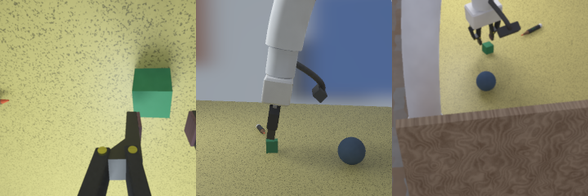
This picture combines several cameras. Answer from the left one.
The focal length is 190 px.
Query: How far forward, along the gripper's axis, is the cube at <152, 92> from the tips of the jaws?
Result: 1.2 cm.
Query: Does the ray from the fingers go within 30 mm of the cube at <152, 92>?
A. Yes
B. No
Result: A.
